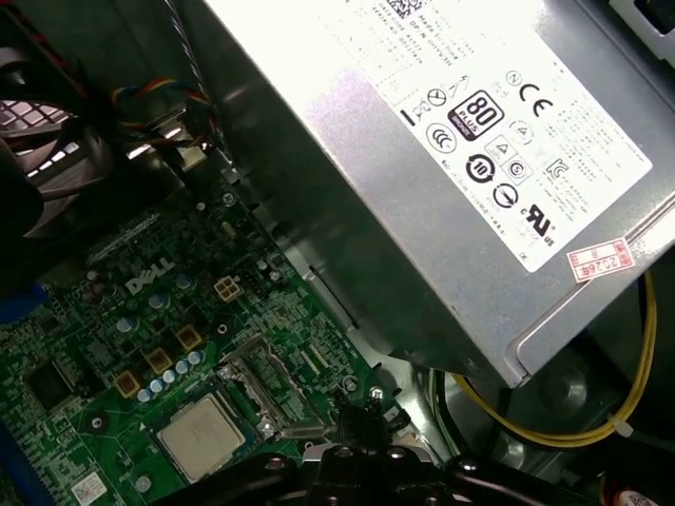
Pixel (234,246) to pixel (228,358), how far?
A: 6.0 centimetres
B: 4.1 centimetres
A
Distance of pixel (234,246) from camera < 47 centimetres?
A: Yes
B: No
A
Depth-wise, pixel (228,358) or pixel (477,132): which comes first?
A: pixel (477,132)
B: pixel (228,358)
A
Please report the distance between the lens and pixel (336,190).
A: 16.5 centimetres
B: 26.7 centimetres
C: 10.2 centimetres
C
